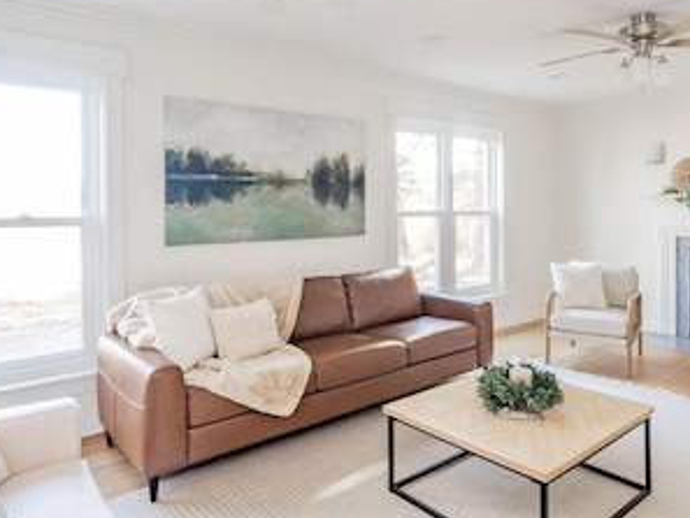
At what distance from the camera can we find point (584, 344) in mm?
4674

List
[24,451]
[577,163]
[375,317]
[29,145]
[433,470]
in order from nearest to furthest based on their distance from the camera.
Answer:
[24,451], [433,470], [29,145], [375,317], [577,163]

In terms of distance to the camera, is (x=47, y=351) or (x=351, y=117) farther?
(x=351, y=117)

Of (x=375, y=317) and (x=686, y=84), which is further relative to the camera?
(x=686, y=84)

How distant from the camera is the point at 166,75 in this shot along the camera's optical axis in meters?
3.55

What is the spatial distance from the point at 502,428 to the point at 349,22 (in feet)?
8.29

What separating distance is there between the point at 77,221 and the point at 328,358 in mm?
1701

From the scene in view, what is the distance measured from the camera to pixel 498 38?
3506 millimetres

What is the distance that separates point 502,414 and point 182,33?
298 cm

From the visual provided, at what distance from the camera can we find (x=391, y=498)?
2488mm

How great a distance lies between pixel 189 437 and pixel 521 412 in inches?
60.1

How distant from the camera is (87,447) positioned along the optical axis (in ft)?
10.7

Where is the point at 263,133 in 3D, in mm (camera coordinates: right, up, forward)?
(-530, 898, 3902)

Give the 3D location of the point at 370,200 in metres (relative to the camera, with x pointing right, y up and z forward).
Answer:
(0.26, 0.50, 4.51)

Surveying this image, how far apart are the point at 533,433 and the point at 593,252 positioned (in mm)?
4098

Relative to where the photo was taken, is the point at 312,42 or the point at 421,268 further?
the point at 421,268

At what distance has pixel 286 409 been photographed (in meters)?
2.85

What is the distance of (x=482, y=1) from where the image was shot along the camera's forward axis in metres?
2.87

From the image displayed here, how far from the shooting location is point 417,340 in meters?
3.53

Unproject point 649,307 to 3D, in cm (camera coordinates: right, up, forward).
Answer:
(311, -49, 510)

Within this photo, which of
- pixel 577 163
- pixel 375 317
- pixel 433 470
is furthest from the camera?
pixel 577 163

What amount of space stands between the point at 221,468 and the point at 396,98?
123 inches

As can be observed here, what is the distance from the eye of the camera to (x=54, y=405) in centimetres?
208
